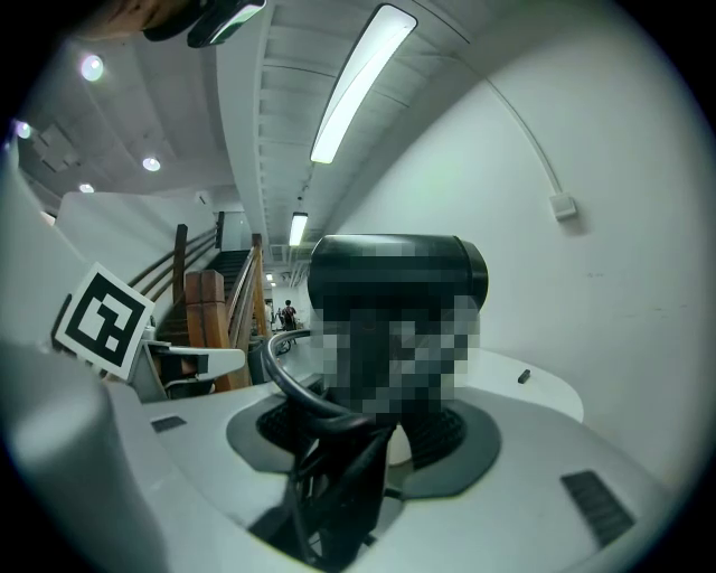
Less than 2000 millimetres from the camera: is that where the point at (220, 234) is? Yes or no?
No.
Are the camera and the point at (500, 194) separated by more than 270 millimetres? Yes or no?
Yes.
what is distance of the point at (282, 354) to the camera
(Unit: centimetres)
Around 388.2 centimetres.
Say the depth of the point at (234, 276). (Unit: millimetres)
Around 3039 millimetres.
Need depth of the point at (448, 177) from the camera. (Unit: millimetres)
Around 869 millimetres.
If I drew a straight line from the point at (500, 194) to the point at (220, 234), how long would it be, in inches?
Around 239.9 inches.
